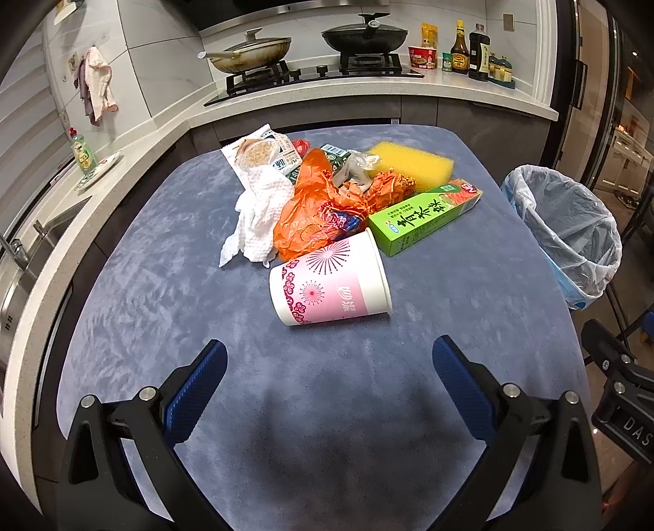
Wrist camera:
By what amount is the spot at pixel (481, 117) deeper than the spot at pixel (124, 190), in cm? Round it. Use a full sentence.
Taking the spot at pixel (124, 190) as the reference, the spot at pixel (481, 117) is farther away by 19 centimeters.
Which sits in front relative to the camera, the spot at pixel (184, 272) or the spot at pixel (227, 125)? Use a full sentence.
For the spot at pixel (184, 272) versus the spot at pixel (227, 125), closer to the camera is the spot at pixel (184, 272).
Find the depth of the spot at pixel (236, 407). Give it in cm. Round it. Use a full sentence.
Looking through the camera, the spot at pixel (236, 407) is about 17 centimeters away.
